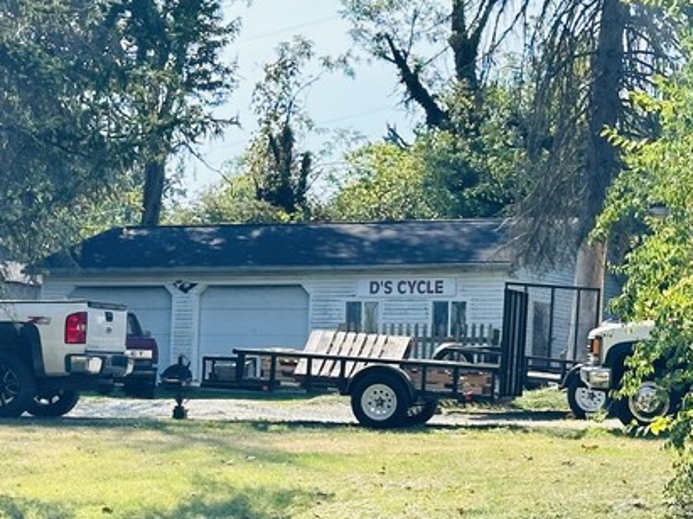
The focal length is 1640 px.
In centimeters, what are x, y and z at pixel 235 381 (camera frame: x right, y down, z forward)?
(-148, 162, 2163)

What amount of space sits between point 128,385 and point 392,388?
868cm

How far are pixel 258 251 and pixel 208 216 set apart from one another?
1044 inches

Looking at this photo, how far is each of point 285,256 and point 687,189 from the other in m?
22.3

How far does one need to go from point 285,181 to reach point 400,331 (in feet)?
70.6

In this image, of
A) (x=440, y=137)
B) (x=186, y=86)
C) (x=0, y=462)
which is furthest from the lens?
(x=440, y=137)

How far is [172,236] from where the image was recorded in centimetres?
3723

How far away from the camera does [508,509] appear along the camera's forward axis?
13.1 m

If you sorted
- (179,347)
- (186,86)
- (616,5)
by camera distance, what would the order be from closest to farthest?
(186,86) → (616,5) → (179,347)

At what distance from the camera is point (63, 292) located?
36.0 m

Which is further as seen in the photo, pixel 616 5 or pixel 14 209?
pixel 616 5

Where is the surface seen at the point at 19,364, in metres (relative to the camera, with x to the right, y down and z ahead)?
(-4.12, 1.33, 20.41)

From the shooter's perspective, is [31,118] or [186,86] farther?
[186,86]

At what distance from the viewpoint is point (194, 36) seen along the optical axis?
64.0ft

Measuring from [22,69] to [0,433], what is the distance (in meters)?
4.41

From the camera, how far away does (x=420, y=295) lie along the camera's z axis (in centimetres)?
3311

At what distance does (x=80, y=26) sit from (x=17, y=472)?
458 cm

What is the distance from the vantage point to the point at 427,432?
18839 millimetres

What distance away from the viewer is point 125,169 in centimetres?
1597

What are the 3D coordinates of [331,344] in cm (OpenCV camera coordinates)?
(-19, 109, 2086)

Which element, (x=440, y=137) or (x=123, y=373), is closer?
(x=123, y=373)

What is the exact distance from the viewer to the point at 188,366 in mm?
32475

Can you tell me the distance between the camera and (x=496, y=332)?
99.1 ft
